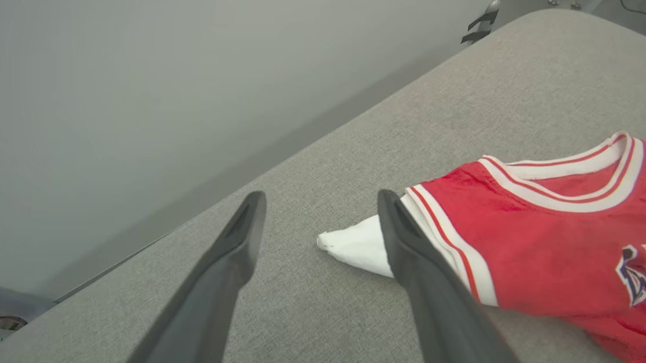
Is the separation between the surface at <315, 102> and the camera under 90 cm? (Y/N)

Y

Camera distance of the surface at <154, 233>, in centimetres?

Approx. 54 cm

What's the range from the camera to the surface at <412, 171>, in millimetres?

Approx. 285 mm

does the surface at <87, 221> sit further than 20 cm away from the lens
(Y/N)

Y

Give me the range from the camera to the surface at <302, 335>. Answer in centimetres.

Approx. 21 cm

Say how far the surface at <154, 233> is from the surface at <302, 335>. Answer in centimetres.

Approx. 46 cm

